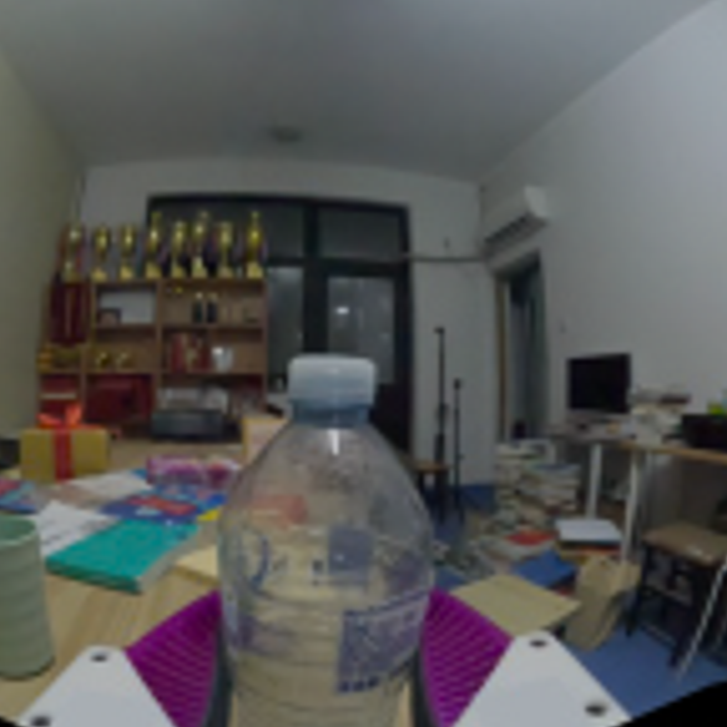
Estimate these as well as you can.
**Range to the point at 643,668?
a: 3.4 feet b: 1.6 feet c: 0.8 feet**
a

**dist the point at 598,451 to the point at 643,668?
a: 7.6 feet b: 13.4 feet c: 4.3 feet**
c

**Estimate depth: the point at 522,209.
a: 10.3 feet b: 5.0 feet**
a

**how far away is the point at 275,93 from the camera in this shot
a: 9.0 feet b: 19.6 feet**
a

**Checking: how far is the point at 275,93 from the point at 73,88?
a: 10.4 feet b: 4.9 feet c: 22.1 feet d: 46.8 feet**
b

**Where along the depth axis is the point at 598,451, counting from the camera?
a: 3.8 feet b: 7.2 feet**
b

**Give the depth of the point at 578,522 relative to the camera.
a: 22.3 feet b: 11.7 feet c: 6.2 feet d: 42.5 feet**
c

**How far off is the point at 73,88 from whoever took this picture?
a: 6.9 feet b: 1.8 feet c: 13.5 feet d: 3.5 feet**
a

